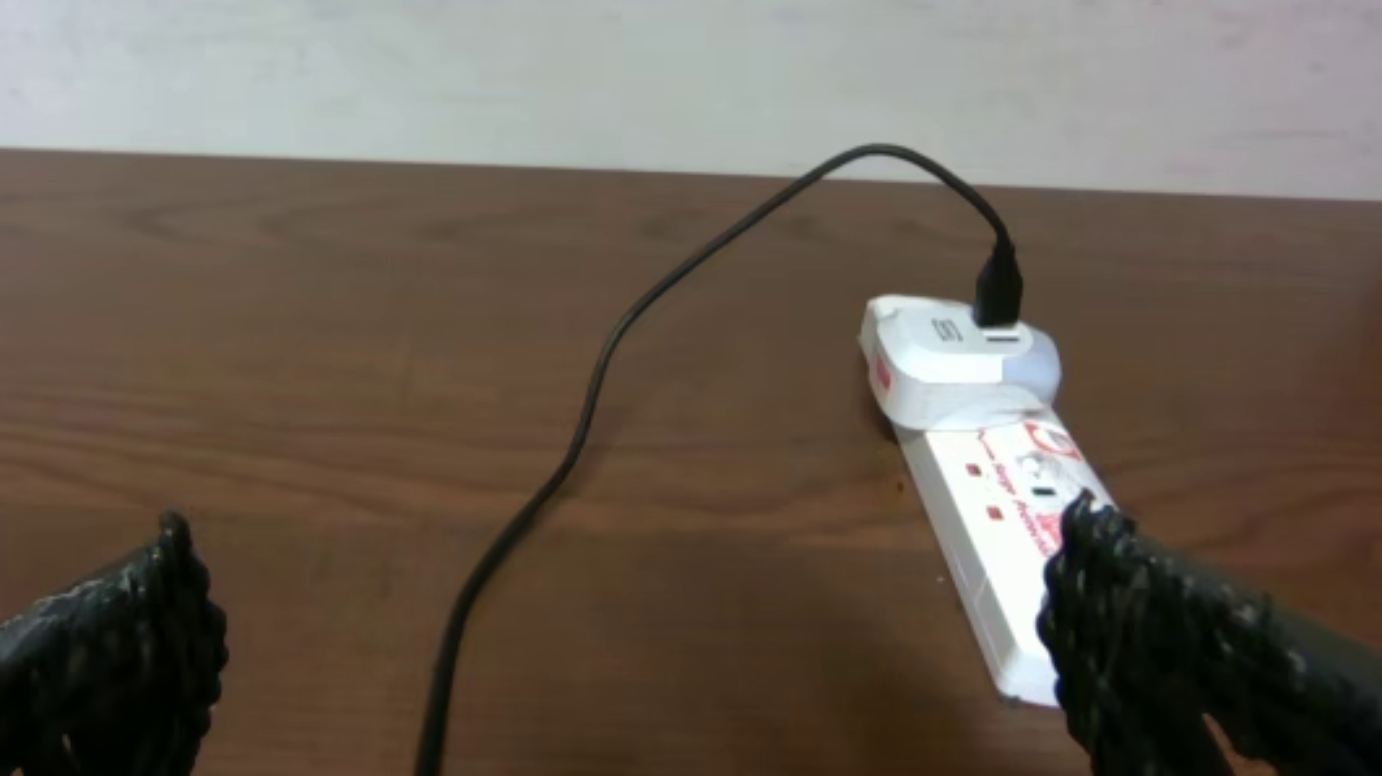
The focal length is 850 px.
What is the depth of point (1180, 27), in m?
0.555
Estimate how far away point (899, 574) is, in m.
0.305
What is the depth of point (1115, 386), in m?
0.406
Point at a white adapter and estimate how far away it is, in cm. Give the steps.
Location: (966, 381)
Edge pixels: (931, 516), (1080, 454)
Span in pixels = sqrt((1080 - 931)^2 + (516 - 454)^2) = 161 px
True span: about 6.1 cm
Depth = focal length * true span / span in pixels = 850 * 6.1 / 161 = 32.2 cm
